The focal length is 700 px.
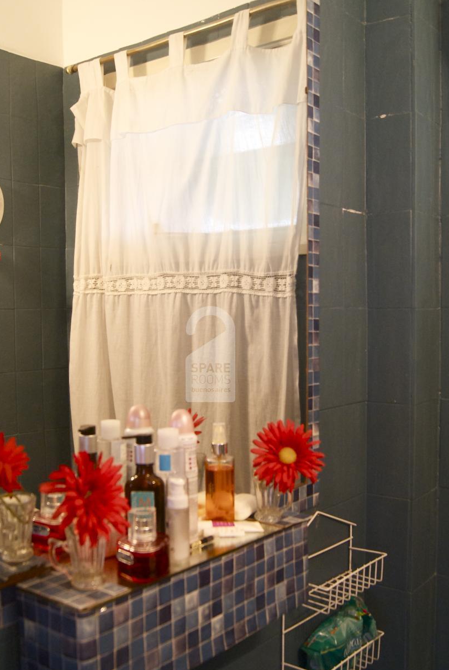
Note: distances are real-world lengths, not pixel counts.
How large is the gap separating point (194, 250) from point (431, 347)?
804mm

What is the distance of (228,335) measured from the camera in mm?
1466

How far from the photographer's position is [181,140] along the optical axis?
1382 millimetres

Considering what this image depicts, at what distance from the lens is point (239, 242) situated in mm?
1475

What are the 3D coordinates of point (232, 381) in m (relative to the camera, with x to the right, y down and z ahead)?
(0.02, 0.10, 1.46)

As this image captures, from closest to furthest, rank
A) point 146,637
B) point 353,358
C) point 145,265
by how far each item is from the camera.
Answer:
point 146,637, point 145,265, point 353,358

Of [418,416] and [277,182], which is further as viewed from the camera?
[418,416]

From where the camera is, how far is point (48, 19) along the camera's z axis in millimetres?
1058

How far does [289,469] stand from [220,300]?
37cm

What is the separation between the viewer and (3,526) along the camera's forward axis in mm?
1064

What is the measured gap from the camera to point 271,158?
5.03 feet

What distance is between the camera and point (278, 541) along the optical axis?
4.37 ft

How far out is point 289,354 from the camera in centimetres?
159

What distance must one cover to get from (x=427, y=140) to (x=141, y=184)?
2.98 feet

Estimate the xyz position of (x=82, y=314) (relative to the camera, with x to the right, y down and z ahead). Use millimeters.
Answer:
(-233, -33, 1149)

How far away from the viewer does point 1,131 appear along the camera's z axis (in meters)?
1.01

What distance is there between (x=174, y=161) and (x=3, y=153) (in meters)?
0.42

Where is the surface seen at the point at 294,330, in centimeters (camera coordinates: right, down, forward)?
(16, -1, 160)

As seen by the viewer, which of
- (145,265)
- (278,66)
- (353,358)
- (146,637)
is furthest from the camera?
(353,358)

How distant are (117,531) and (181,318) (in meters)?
0.48

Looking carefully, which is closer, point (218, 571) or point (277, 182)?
point (218, 571)

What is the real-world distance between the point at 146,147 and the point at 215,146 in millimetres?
185

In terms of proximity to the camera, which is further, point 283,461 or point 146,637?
point 283,461
